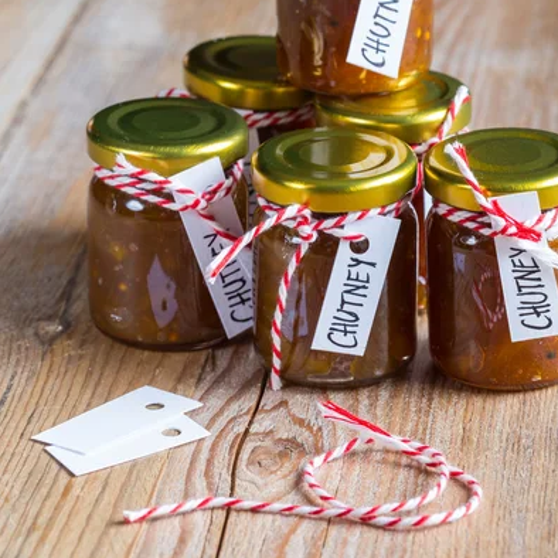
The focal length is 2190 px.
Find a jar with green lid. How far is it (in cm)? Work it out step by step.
Pixel: (510, 258)
Endpoints: (507, 128), (513, 388)
Span in pixels = √((513 - 507)² + (388 - 128)²) = 260 px
Physical span ≈ 8.3 cm
Distance from the camera = focal length · physical span / span in pixels = 2190 · 8.3 / 260 = 69.9 cm
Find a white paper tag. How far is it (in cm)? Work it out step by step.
Pixel: (213, 244)
Endpoints: (197, 164), (241, 332)
Span in pixels = √((241 - 197)² + (332 - 164)²) = 174 px
Physical span ≈ 5.8 cm
Distance from the camera = focal length · physical span / span in pixels = 2190 · 5.8 / 174 = 73.0 cm
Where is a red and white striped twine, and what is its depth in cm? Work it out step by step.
Pixel: (339, 507)
Endpoints: (123, 513), (472, 476)
Span in pixels = √((472 - 123)² + (513 - 476)²) = 351 px
Physical span ≈ 10.6 cm
Distance from the camera = focal length · physical span / span in pixels = 2190 · 10.6 / 351 = 66.1 cm
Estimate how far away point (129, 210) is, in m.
0.720
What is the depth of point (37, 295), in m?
0.783
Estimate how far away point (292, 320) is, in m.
0.698
